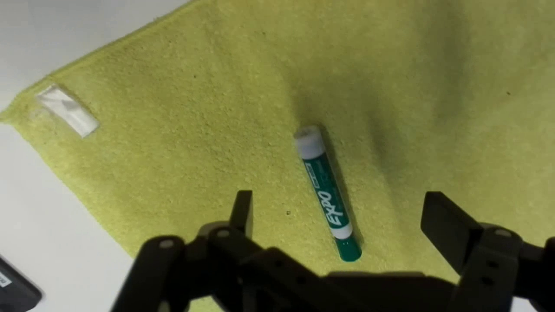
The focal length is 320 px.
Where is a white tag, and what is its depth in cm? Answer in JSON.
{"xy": [69, 111], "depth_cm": 21.8}
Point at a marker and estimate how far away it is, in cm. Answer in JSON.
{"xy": [327, 193], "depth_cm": 22.8}
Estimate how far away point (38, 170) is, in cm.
23.8
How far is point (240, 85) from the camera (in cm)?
21.0
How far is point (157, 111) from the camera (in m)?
0.218
